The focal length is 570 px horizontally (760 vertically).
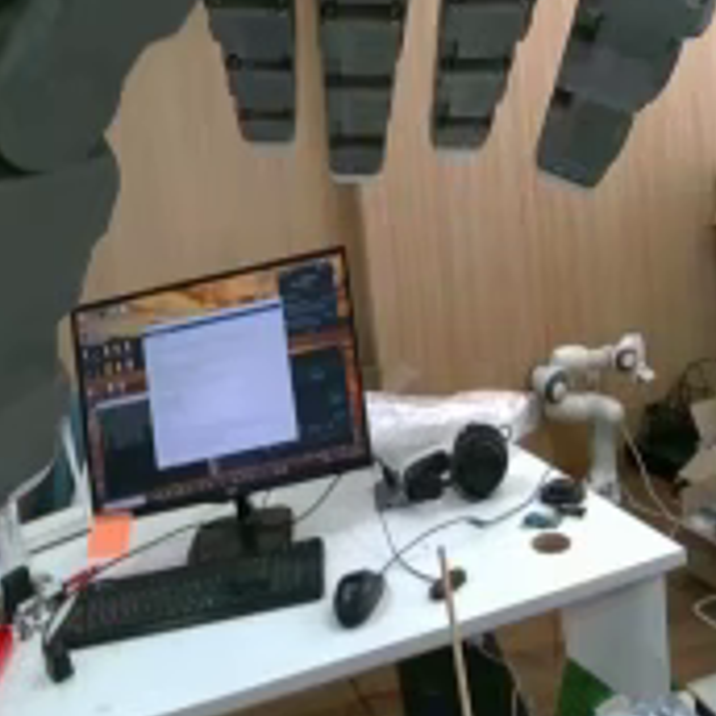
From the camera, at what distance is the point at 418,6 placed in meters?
2.58

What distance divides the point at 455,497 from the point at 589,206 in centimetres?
212.7

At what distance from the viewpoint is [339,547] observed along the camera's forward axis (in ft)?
3.31

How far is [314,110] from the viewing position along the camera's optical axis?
103.49 inches

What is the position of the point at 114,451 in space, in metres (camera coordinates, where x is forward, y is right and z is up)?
(1.047, -0.458, -0.133)

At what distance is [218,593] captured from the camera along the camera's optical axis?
0.91 metres

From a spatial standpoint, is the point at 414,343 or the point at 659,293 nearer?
the point at 414,343

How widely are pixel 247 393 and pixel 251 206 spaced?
1665mm

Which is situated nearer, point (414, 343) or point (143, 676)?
point (143, 676)

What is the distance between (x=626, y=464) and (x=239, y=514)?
2.58 metres

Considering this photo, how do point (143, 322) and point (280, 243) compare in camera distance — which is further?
point (280, 243)

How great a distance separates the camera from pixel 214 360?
106.2 centimetres

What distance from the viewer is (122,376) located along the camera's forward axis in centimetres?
105.2

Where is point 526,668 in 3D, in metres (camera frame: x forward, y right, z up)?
(1.847, 0.536, -0.747)

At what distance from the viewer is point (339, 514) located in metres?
1.13

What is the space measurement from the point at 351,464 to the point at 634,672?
50.9 cm

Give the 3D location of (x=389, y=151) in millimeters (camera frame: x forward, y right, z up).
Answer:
(2563, 137, 695)

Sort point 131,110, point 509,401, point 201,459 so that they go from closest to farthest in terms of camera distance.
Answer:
point 201,459, point 509,401, point 131,110

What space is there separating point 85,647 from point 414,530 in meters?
0.56

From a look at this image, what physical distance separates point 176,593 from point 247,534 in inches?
7.19

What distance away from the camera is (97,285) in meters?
2.49

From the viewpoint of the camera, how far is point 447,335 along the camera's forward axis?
2.65m

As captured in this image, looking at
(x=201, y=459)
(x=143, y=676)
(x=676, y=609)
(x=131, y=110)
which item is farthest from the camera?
(x=131, y=110)
